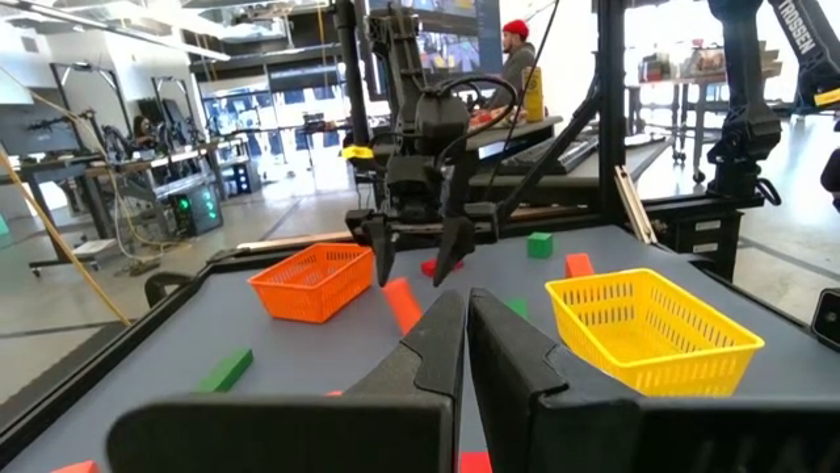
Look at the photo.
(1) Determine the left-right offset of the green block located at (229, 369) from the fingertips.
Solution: left 20.9cm
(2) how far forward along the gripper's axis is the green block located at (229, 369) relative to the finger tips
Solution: 26.3cm
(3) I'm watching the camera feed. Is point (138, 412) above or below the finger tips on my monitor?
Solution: below
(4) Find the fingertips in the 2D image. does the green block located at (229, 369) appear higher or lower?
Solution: lower
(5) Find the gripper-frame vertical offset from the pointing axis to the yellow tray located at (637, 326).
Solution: down 17.5cm
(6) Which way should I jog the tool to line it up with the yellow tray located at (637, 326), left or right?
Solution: right
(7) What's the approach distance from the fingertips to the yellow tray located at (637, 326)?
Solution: 28.2cm
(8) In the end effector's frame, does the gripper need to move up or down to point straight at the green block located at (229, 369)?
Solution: down
